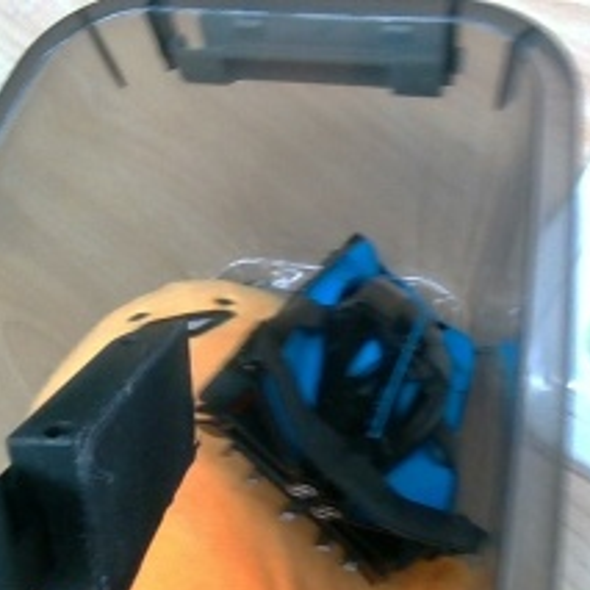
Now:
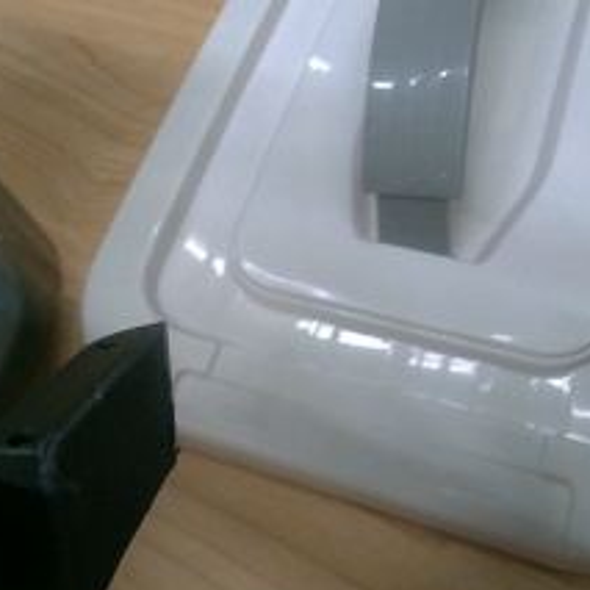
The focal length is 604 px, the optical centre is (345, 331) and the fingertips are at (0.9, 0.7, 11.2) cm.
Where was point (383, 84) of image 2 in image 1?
out of view
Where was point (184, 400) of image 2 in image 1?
[569, 430]
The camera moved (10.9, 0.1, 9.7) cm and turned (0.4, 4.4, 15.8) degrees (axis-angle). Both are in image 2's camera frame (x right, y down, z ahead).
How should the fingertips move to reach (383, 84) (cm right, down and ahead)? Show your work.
In image 1: out of view, so can't triangulate
Depth ≈ 13.6 cm
Right of the camera = (x - centre x) * depth / focal length = (383 - 345) * 13.6 / 604 = 0.9 cm
Down from the camera = (y - centre y) * depth / focal length = (84 - 331) * 13.6 / 604 = -5.6 cm
From the fingertips = (right, down, depth) - fingertips = (0.9, -5.6, 13.6) - (0.9, 0.7, 11.2) = (0.0, -6.3, 2.4) cm
Would closing now pinch that exact spot? no
